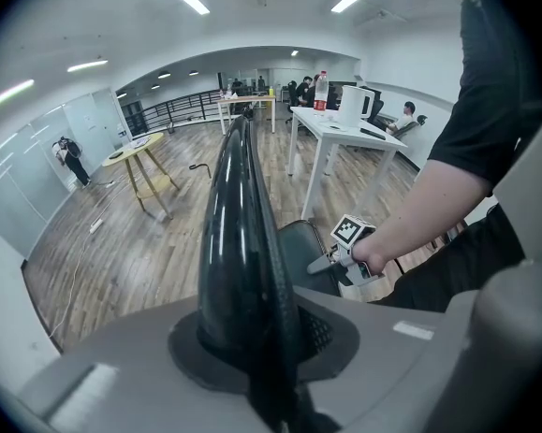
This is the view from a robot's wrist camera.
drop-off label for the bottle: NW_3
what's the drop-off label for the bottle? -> NW_3
What's the z-distance of the spot at pixel [197, 124] from the camera? Report lengths in m. -> 3.62
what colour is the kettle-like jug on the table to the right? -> white
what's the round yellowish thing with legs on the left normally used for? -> putting things on
From the seat @ [298, 252], how far is the spot at pixel [293, 122]? Report lengths in m. -> 1.29
How far does the spot at pixel [186, 115] lie from the point of view of this shot? Report lengths in m. -> 3.57
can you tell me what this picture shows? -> a fisheye view of a bright room with a wooden floor, a few tables, some people in the background and someone's arm reaching in from the right.
I'm trying to tell which is farther from the camera, the spot at pixel [353, 231] or the seat @ [298, 252]. -> seat @ [298, 252]
